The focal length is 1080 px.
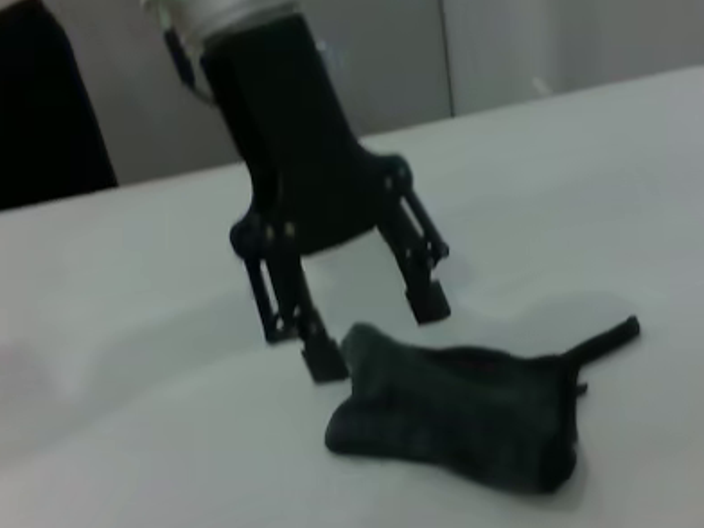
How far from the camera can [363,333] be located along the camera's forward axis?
0.51 meters

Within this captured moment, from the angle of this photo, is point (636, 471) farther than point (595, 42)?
No

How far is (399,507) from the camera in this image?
45.3 centimetres

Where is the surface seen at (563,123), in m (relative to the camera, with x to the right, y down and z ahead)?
(0.150, -0.100, 0.775)

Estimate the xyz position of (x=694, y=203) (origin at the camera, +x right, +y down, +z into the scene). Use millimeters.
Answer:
(205, -36, 650)

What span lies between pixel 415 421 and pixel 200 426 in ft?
0.37

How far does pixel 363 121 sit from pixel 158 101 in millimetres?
350

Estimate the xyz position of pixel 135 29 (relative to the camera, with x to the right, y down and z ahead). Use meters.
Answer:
(-0.352, -0.381, 1.832)

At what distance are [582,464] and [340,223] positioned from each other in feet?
0.49

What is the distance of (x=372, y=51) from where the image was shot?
1.86 metres

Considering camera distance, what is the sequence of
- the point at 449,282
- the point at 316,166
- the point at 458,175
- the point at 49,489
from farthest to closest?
the point at 458,175, the point at 449,282, the point at 49,489, the point at 316,166

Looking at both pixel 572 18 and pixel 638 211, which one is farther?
pixel 572 18

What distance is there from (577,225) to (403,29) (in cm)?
125.7

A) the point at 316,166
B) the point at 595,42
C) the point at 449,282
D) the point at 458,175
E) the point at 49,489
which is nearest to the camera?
the point at 316,166

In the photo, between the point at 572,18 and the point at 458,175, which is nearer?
the point at 458,175

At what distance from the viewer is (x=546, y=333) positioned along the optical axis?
1.812 ft

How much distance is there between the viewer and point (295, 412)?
1.710ft

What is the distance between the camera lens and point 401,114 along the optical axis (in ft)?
6.29

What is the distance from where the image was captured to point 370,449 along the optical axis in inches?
18.77

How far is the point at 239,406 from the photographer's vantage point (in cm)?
53.1

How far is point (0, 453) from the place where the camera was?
1.718ft

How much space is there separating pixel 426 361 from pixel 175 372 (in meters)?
0.15

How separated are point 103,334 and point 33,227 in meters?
0.16
